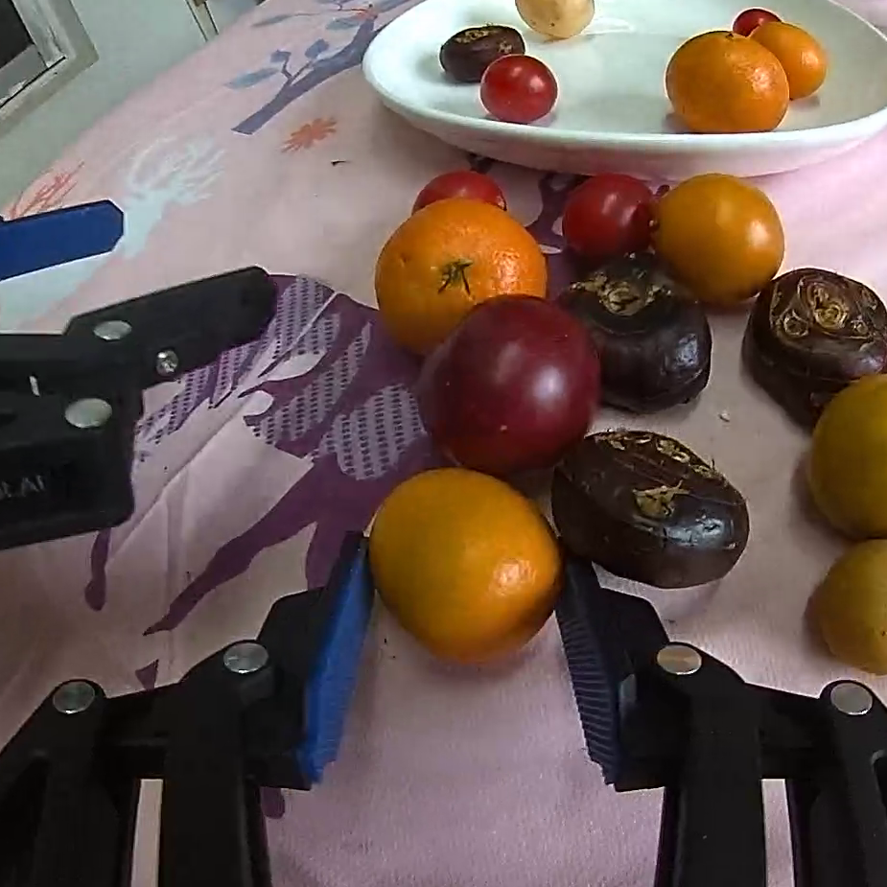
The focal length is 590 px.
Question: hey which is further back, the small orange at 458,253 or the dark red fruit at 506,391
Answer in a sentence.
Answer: Between the dark red fruit at 506,391 and the small orange at 458,253, the one that lies farther from the camera is the small orange.

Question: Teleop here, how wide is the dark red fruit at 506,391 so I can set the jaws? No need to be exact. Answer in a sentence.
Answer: The estimated width of the dark red fruit at 506,391 is 37 millimetres.

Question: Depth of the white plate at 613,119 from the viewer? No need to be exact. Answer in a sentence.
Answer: The distance between the lens and the white plate at 613,119 is 221 millimetres.

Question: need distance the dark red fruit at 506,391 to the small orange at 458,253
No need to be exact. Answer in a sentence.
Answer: The dark red fruit at 506,391 and the small orange at 458,253 sit about 46 millimetres from each other.

